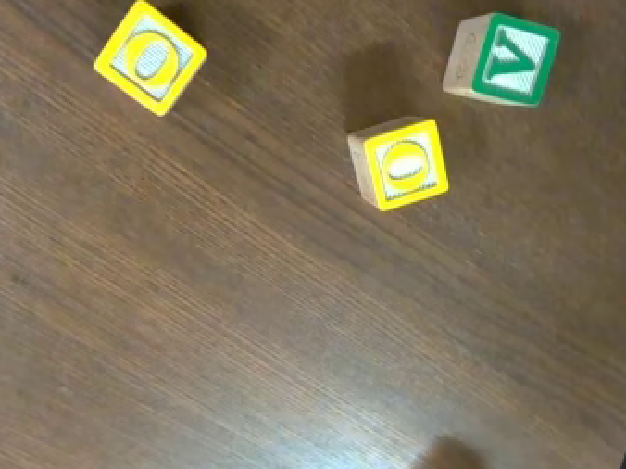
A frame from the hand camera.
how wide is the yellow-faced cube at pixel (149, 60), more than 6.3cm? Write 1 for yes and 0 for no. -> 0
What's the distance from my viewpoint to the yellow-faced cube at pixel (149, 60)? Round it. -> Close to 22cm.
